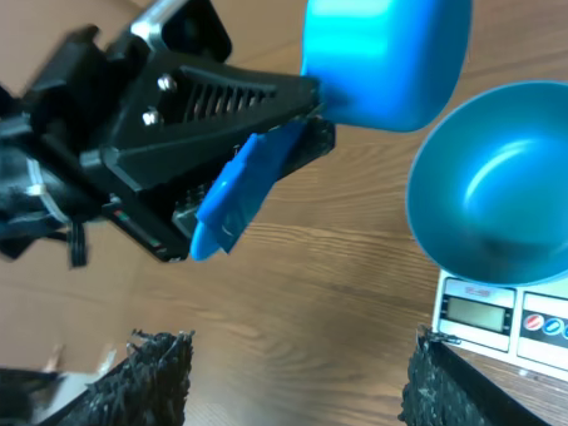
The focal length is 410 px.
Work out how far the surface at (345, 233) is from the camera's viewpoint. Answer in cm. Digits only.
53.5
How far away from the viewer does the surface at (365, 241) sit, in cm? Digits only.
50.6
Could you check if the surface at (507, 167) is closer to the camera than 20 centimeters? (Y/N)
N.
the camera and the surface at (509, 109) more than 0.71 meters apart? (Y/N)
N.
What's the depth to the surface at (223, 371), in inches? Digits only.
24.6
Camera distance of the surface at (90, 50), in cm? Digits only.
16.7
